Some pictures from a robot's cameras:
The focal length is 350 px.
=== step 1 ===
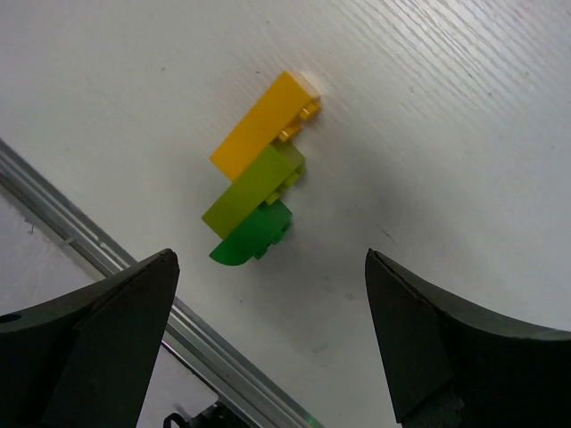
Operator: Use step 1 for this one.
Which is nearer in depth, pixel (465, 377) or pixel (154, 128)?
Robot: pixel (465, 377)
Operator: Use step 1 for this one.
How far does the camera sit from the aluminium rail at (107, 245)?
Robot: roughly 280 mm
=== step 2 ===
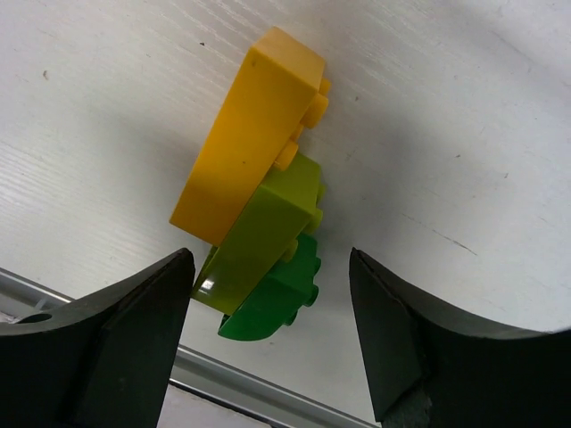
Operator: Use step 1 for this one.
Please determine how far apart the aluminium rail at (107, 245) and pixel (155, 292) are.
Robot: roughly 182 mm
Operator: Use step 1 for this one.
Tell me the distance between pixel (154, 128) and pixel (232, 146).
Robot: roughly 75 mm
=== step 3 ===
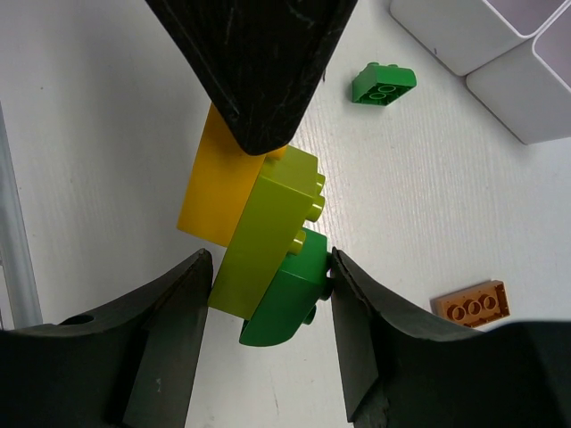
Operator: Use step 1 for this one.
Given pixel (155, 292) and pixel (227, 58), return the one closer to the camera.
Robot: pixel (155, 292)
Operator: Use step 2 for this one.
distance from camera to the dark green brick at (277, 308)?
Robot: roughly 133 mm
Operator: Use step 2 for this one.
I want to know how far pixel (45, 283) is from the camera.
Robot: roughly 202 mm
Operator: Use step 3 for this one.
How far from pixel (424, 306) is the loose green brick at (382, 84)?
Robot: roughly 190 mm
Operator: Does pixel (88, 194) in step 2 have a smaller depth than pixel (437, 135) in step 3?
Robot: yes
